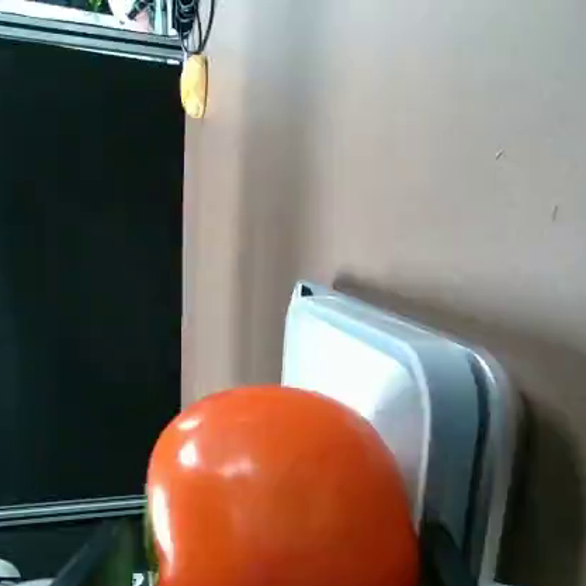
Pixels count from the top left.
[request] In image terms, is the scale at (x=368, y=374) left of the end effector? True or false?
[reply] False.
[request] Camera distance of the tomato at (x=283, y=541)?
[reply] 11.5cm.
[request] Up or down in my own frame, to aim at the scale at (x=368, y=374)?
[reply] Up.
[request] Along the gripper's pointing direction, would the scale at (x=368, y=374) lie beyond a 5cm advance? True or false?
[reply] False.
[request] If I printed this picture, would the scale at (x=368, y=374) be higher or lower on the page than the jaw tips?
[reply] Higher.
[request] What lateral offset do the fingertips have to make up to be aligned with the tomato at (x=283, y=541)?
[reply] 0.4cm right.
